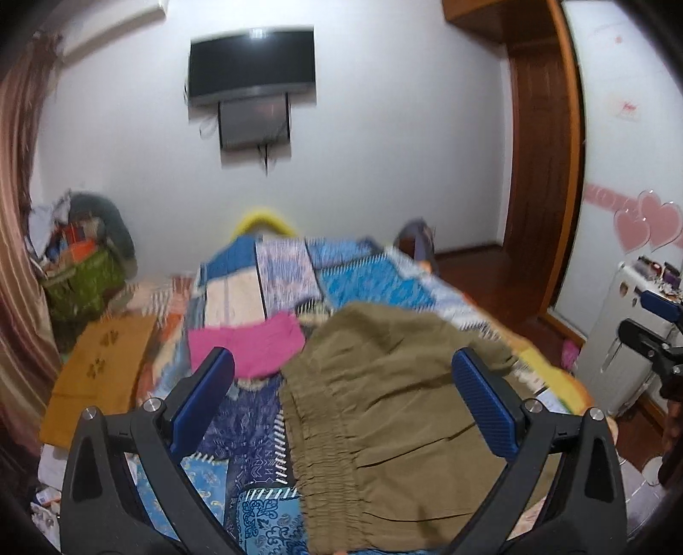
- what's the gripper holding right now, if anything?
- Nothing, the jaws are open and empty
- What's the depth of the olive-brown pants located at (393, 410) in this frame?
- 29.8 centimetres
- I'd like the distance from the camera to the gathered elastic waistband located at (325, 461).
- 23.1 centimetres
- From where this photo was taken, how far away is the pink garment located at (246, 343)?
- 54.9 centimetres
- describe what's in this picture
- A bedroom seen past open gripper jaws with blue pads, with clothes laid out on a patchwork-covered bed, a TV high on the white wall and a curtain at the left.
